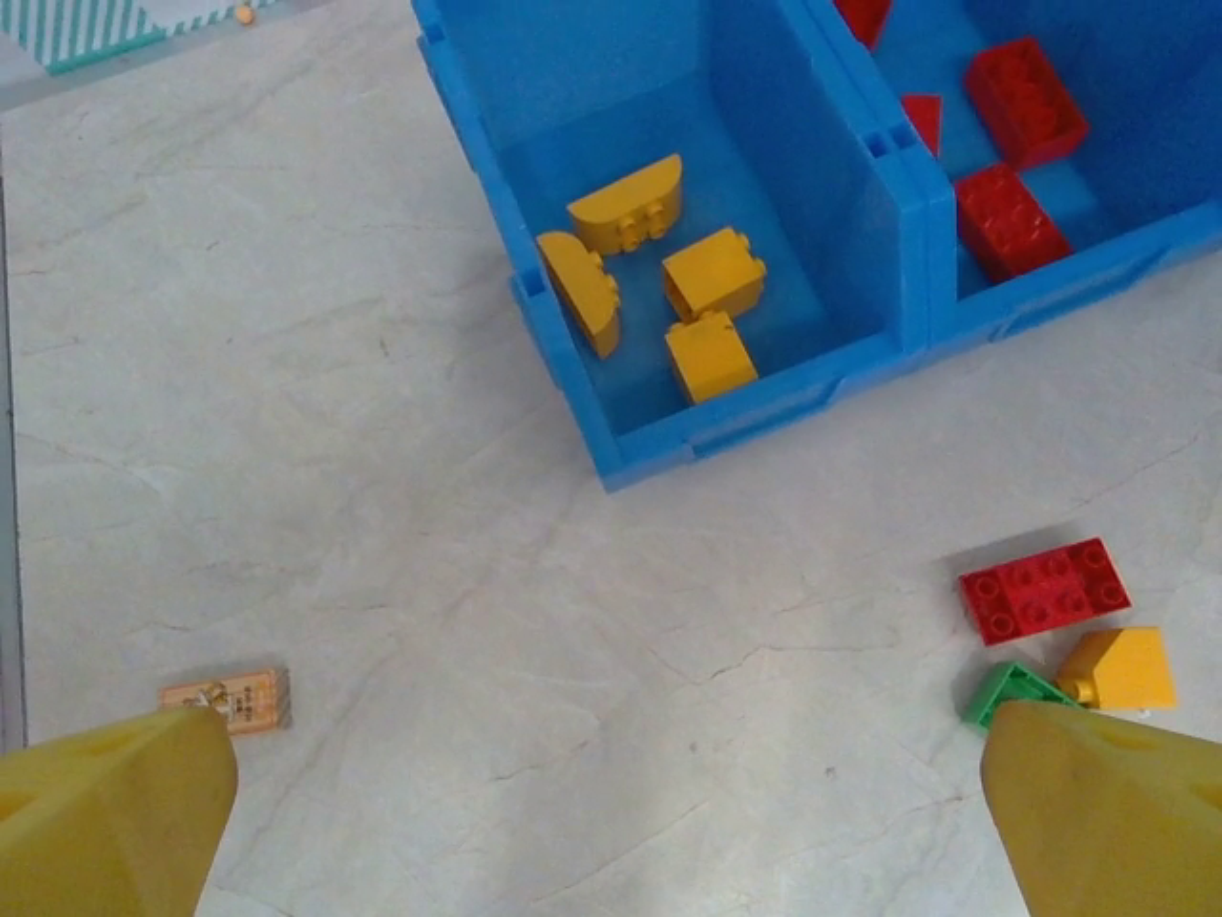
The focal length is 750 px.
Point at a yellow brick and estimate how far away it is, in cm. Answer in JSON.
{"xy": [711, 362], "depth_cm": 35.0}
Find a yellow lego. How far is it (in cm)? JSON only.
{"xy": [638, 209], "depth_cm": 38.0}
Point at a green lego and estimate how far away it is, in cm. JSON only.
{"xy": [1012, 682], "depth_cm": 31.6}
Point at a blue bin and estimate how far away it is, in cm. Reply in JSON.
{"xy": [566, 94], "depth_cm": 41.4}
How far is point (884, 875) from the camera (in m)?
0.315
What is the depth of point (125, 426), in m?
0.420
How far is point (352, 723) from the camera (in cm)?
35.9
